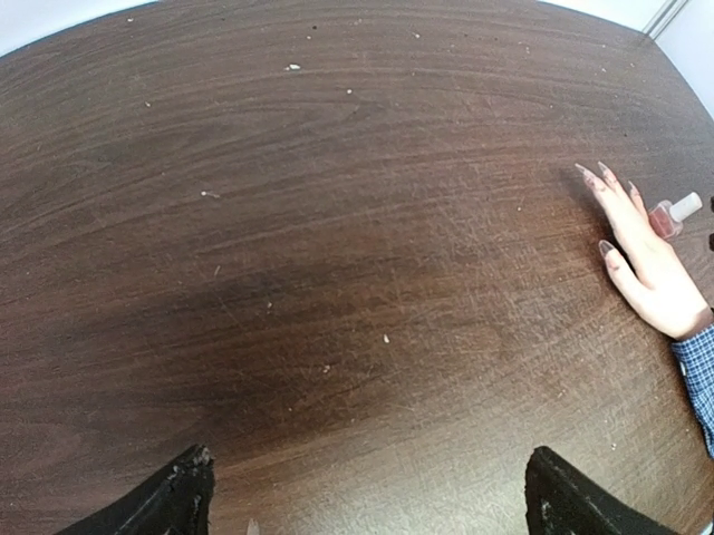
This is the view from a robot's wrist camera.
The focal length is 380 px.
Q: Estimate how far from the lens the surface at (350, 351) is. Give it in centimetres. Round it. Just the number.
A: 22
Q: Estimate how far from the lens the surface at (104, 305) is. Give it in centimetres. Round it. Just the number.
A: 20
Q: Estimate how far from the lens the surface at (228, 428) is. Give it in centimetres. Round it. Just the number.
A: 19
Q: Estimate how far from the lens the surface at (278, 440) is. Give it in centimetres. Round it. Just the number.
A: 19
